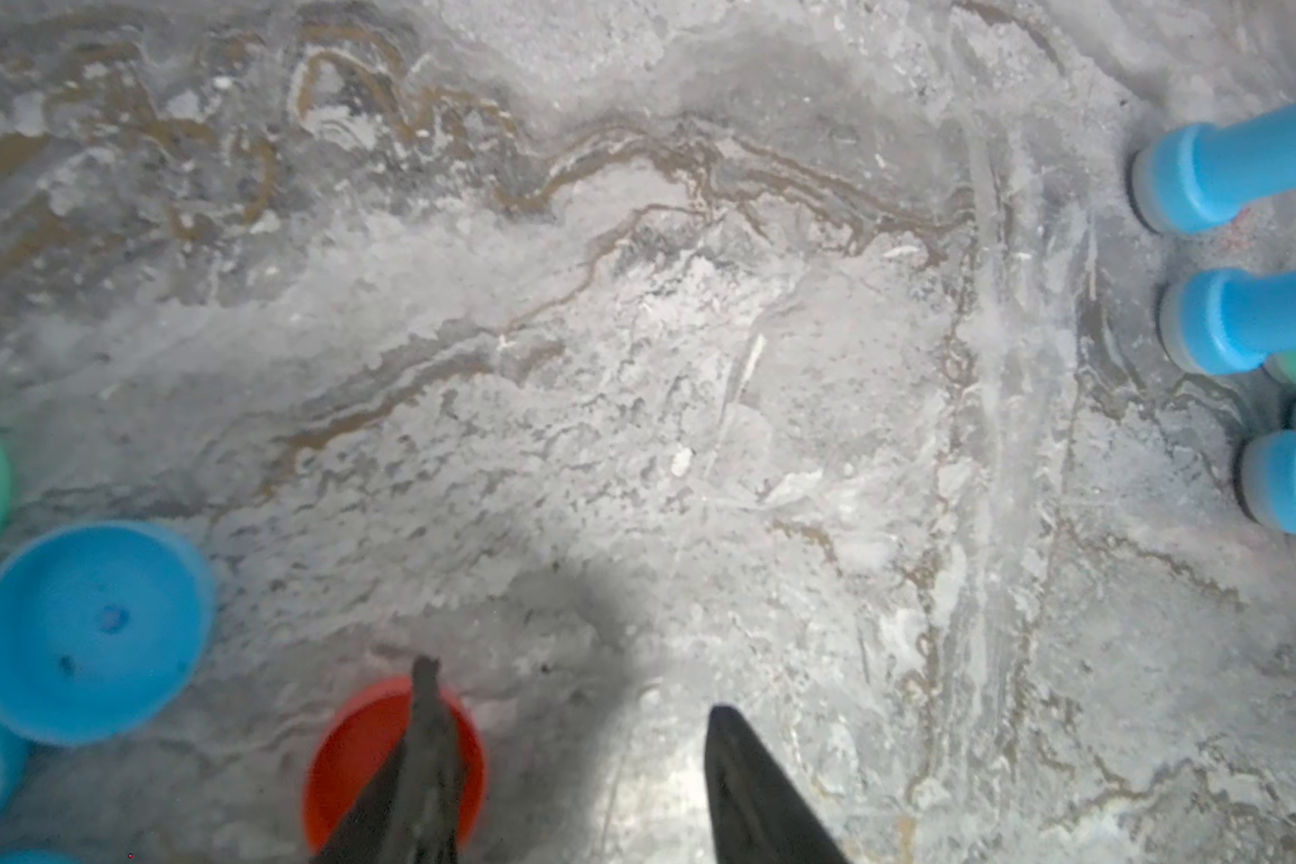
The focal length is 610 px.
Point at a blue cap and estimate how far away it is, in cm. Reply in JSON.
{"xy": [93, 613], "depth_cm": 8.2}
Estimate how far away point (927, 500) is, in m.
0.134
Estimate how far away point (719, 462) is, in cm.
11.9
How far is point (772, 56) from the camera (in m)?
0.130
